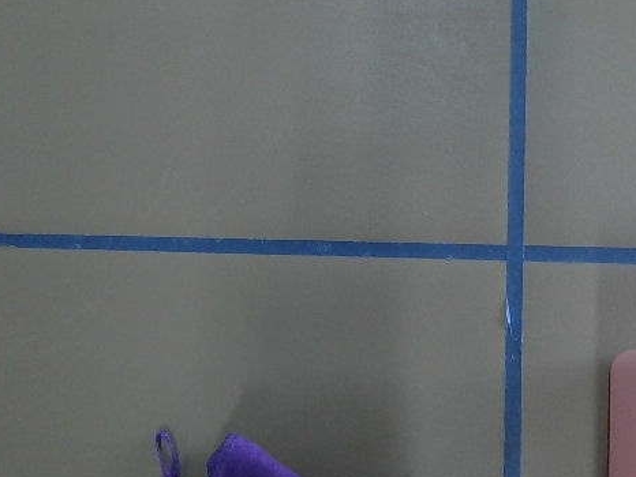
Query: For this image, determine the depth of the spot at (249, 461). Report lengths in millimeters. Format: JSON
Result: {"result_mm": 358}
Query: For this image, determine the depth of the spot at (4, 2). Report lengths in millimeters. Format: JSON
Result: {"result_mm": 475}
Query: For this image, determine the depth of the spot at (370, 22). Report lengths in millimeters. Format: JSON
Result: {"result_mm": 425}
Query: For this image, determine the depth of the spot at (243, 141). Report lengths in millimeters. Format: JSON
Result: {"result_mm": 429}
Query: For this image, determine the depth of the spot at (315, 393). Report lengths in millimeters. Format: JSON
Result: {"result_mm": 399}
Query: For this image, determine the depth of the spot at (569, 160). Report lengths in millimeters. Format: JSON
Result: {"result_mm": 391}
